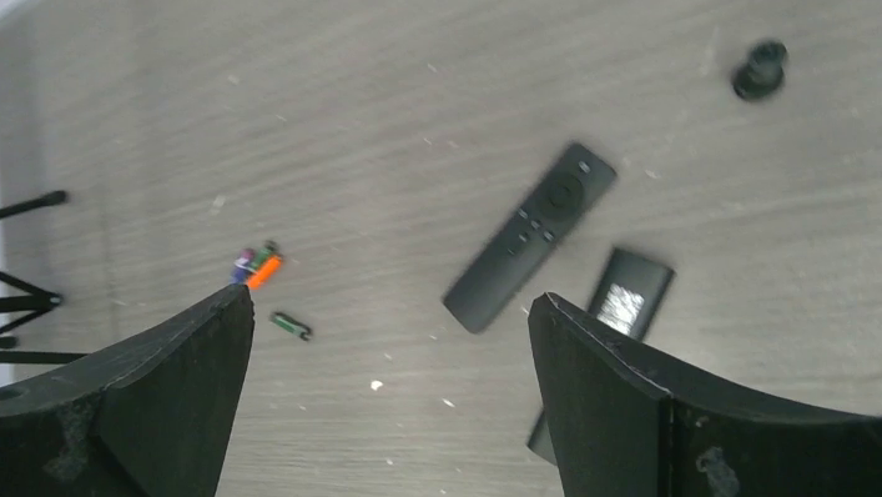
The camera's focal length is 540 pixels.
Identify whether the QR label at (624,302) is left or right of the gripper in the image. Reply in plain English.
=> The lateral correction needed for the QR label at (624,302) is to the right.
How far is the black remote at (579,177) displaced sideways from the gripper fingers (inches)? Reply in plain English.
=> The side-to-side move that centers the gripper on the black remote at (579,177) is 4.7 inches to the right.
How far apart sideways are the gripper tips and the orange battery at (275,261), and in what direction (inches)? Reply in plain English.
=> Laterally, the orange battery at (275,261) lies away from the gripper tips by 4.4 inches to the left.
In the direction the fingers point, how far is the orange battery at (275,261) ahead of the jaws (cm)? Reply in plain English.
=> Measured along the approach axis, the fingertips are short of the orange battery at (275,261) by 21.3 centimetres.
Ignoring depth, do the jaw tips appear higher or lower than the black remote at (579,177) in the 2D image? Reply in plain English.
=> The jaw tips are lower in the 2D image.
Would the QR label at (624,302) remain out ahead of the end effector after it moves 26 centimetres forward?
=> No.
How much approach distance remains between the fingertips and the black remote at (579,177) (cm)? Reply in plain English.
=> The black remote at (579,177) lies ahead of the gripper tips, along the gripper axis, by 17.6 centimetres.
